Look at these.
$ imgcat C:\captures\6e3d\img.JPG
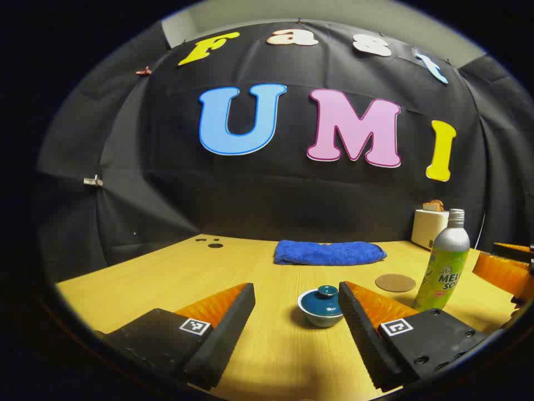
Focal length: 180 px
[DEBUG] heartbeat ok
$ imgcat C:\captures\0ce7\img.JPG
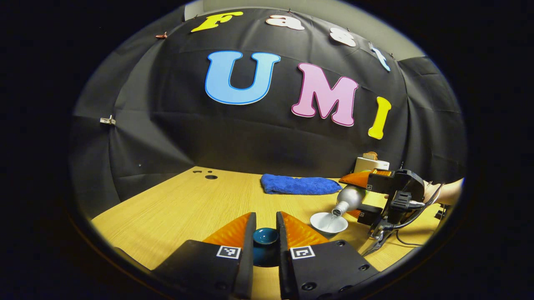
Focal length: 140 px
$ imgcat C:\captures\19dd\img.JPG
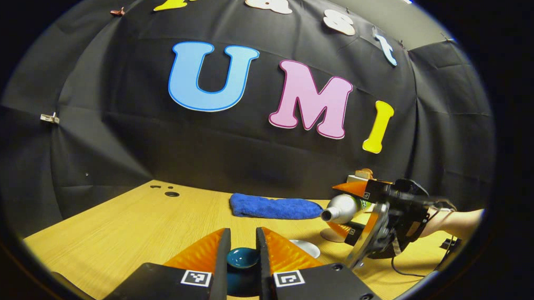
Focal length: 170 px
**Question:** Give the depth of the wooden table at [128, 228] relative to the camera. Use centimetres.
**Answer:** around 22.5 centimeters

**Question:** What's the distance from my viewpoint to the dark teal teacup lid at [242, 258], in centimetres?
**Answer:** around 9.4 centimeters

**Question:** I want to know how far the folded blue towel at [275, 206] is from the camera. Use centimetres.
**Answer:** around 54.7 centimeters

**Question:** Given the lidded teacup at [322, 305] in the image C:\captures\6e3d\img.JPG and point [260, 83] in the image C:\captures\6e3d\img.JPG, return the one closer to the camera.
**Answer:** the lidded teacup at [322, 305] in the image C:\captures\6e3d\img.JPG

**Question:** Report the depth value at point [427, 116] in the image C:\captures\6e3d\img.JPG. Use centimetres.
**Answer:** around 45.3 centimeters

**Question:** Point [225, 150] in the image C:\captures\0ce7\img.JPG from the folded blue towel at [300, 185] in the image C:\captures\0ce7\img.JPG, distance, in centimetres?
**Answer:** around 37.3 centimeters

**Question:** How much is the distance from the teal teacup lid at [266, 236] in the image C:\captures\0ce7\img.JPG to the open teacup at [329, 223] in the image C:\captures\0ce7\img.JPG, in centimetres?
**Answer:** around 18.8 centimeters

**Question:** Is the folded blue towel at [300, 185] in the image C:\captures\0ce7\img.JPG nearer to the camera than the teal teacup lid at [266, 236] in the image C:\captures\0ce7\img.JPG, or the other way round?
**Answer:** the teal teacup lid

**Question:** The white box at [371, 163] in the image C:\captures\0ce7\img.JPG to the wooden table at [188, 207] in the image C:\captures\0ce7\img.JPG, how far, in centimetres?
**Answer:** around 80.4 centimeters

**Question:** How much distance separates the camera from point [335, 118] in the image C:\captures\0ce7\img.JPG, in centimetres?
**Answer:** around 57.3 centimeters

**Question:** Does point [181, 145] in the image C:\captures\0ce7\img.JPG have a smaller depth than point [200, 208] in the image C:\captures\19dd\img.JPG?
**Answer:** no

